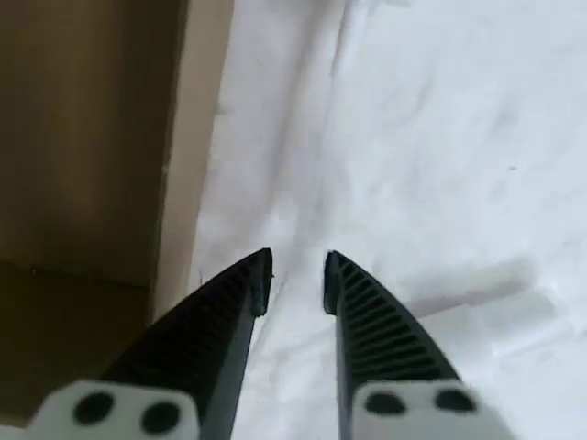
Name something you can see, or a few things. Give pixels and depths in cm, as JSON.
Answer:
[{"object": "box wall", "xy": [93, 137], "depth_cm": 13.9}]

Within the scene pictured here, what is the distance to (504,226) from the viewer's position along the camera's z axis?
14.3cm

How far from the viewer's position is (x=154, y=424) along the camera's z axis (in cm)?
7.0

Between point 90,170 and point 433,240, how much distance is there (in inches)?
4.77

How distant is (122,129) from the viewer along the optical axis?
0.137m

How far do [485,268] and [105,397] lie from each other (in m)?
0.127

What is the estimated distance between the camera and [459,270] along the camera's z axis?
0.149 meters

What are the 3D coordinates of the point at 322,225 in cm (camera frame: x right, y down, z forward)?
(0.7, 0.2, 14.5)

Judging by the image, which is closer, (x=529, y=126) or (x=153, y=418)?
(x=153, y=418)

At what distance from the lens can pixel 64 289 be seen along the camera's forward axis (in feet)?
0.510

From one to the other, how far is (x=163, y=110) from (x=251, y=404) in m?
0.128

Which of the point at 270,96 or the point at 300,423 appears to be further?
the point at 300,423

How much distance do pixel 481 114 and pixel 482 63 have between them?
0.015m

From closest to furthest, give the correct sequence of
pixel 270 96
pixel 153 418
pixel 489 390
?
pixel 153 418, pixel 270 96, pixel 489 390

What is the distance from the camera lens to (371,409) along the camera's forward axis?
0.249 ft

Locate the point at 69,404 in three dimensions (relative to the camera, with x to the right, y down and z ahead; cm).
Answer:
(-4.1, 3.2, 7.2)

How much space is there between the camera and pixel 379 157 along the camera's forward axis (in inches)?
5.26

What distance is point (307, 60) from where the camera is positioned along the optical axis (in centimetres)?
12.0
